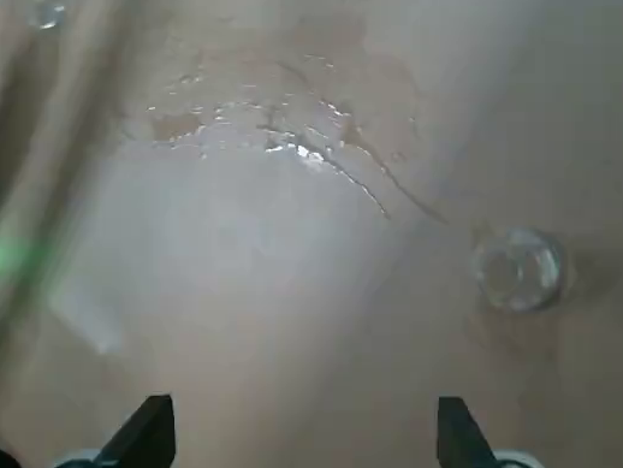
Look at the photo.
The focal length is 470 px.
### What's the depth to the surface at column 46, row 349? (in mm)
854

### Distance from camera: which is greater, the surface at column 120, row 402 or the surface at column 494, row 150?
surface at column 120, row 402

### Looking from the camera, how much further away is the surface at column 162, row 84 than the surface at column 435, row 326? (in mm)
212

